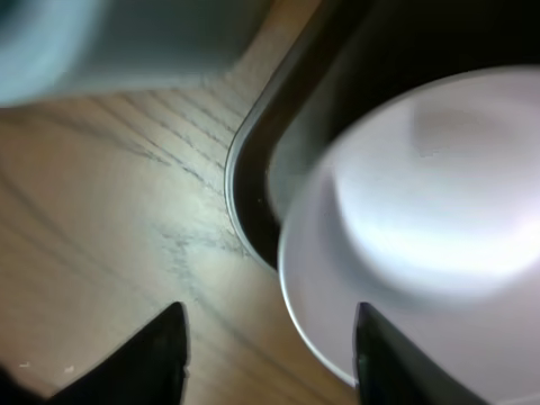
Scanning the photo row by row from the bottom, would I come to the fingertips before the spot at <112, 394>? No.
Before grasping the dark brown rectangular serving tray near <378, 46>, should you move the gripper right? Yes
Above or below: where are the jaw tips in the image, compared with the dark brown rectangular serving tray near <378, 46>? The jaw tips appear below the dark brown rectangular serving tray near <378, 46> in the image.
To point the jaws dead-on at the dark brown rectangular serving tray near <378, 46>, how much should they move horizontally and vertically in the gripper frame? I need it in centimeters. Move the gripper 4.1 cm to the right and 6.7 cm up.
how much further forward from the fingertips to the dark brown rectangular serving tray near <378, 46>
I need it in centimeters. 7.5 cm in the pointing direction.
